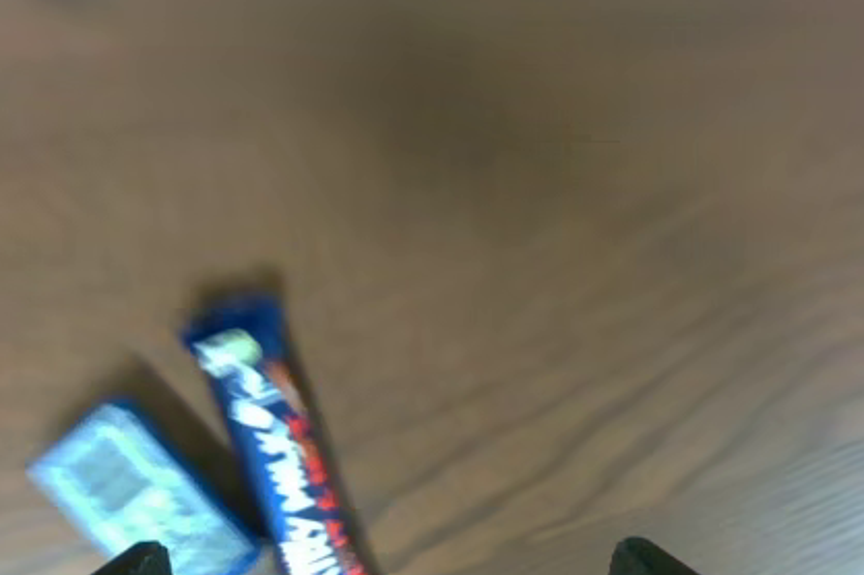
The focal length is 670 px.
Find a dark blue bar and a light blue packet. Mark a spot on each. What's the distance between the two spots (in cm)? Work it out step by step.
Dark blue bar: pixel (286, 485), depth ≈ 25.3 cm
Light blue packet: pixel (131, 493), depth ≈ 24.4 cm
Offset across the image ≈ 5.5 cm
Depth offset = 25.3 − 24.4 = 0.9 cm
Total distance = √(offset across the image² + depth offset²) = √(5.5² + 0.9²) = 5.6 cm
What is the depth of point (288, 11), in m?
0.286
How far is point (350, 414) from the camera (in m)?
0.277
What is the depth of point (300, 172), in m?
0.281
